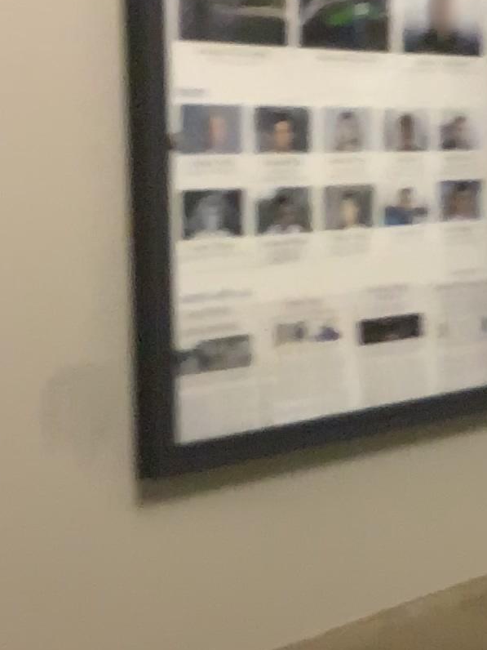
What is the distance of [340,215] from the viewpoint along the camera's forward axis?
2.49m

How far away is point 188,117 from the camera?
7.41 feet

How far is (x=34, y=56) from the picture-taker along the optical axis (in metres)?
2.07

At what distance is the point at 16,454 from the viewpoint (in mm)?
2116

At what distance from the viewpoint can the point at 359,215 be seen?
8.26 ft

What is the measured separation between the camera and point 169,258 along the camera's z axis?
2255mm

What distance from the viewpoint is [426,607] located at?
106 inches

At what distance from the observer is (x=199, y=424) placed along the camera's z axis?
7.64ft
